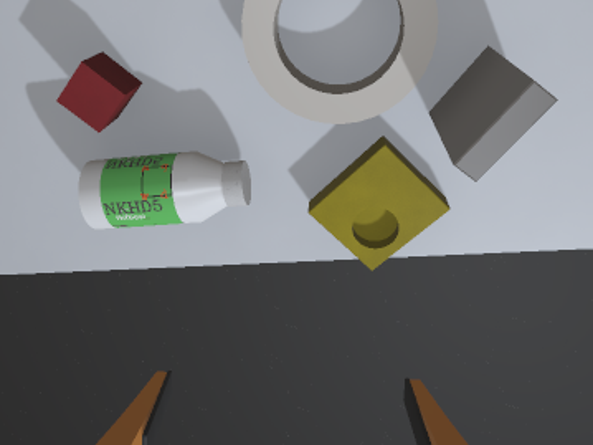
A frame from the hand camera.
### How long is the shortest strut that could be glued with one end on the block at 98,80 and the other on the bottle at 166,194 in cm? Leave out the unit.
2.2

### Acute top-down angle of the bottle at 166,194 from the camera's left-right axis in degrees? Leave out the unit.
7

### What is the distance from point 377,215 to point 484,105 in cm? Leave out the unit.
12.3

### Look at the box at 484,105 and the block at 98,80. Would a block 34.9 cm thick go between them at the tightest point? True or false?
false

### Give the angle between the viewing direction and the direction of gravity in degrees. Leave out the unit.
28

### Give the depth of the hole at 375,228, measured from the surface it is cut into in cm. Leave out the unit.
1.1

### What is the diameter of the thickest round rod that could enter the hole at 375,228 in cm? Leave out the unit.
3.2

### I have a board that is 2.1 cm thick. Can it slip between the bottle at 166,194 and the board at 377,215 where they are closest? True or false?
true

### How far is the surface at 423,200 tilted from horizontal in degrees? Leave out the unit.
1

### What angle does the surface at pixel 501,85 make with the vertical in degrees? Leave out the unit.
0

